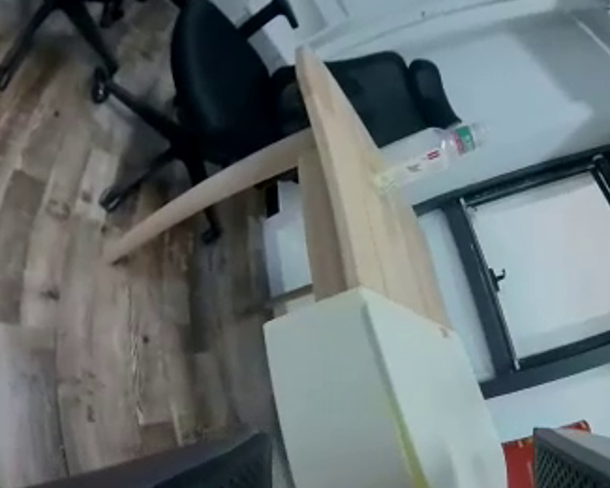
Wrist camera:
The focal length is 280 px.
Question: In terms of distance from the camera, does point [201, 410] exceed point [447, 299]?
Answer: nope

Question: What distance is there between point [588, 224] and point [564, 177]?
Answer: Straight line: 26.7 cm.

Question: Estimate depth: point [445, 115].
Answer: Maybe 105.3 cm.

